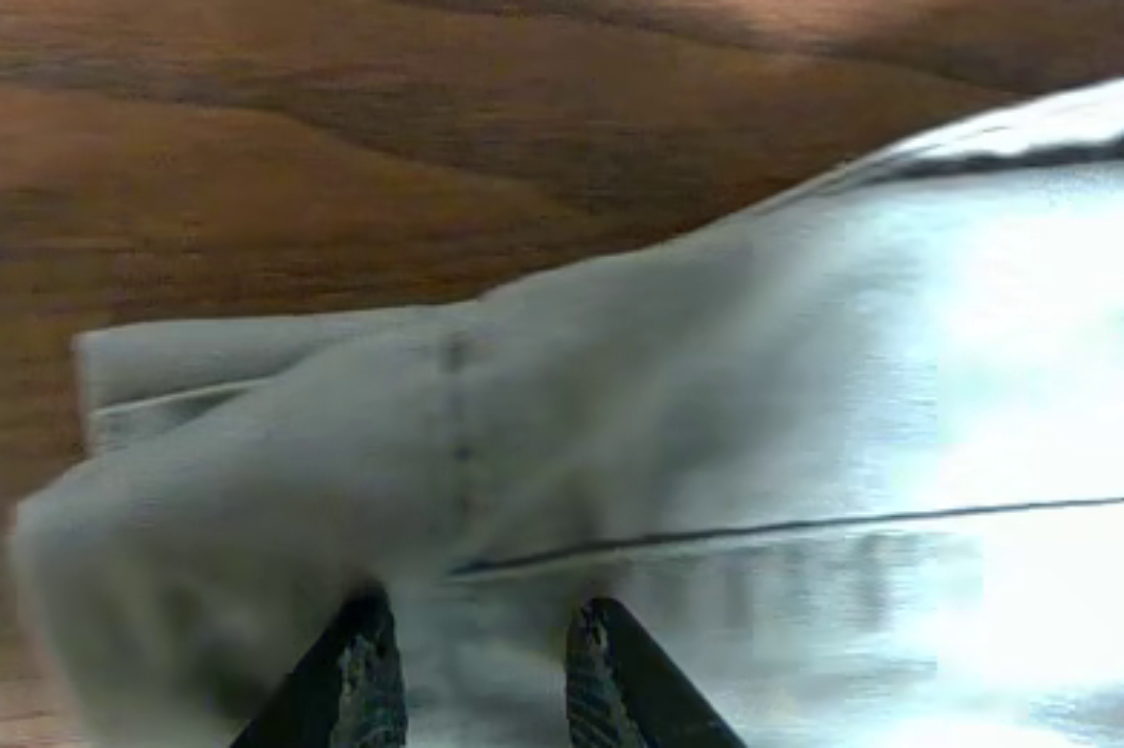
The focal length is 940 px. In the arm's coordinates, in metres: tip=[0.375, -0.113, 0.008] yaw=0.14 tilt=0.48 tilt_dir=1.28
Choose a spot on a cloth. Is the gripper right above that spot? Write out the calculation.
Cloth: pixel (947, 430)
Spot straight below the gripper: (454, 610)
Error right in the image ≈ 0.062 m
Error up in the image ≈ 0.019 m
Image right, in the arm's axes = (cos(yaw), sin(yaw)) = (cos(0.14), sin(0.14)) = (0.990, 0.140)
Image up, in the arm's axes = (-sin(yaw), cos(yaw)) = (-0.140, 0.990)
Move = error right × image right + error up × image up = 0.062 × (0.990, 0.140) + 0.019 × (-0.140, 0.990) = (0.059, 0.027) m
New position = tip + move = (0.375, -0.113) + (0.059, 0.027) = (0.434, -0.086) m
Distance to move = √(0.059² + 0.027²) = 0.065 m
Lined up (within 0.02 m)? 0.065 ≥ 0.02, so no
